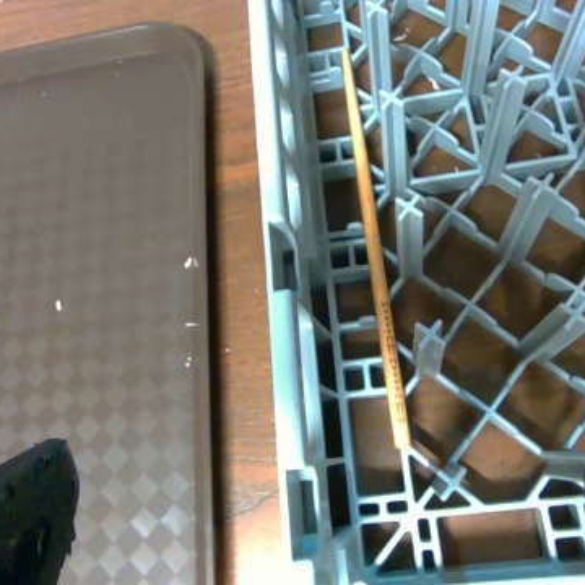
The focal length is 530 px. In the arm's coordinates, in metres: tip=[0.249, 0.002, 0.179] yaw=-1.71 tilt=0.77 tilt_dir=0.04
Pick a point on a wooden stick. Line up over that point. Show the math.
Wooden stick: pixel (374, 252)
Where the gripper would land: (386, 476)
Gap right in the image ~ -0.002 m
Gap up in the image ~ 0.113 m
Image right, in the arm's axes = (cos(yaw), sin(yaw)) = (cos(-1.71), sin(-1.71)) = (-0.139, -0.990)
Image up, in the arm's axes = (-sin(yaw), cos(yaw)) = (0.990, -0.139)
Move = gap right * image right + gap up * image up = -0.002 * (-0.139, -0.990) + 0.113 * (0.990, -0.139) = (0.112, -0.014) m
Goal = tip + move = (0.249, 0.002) + (0.112, -0.014) = (0.361, -0.012) m
Length of the move = sqrt(0.112**2 + (-0.014)**2) = 0.113 m
Lined up before moving (within 0.02 m)? 0.113 >= 0.02, so no
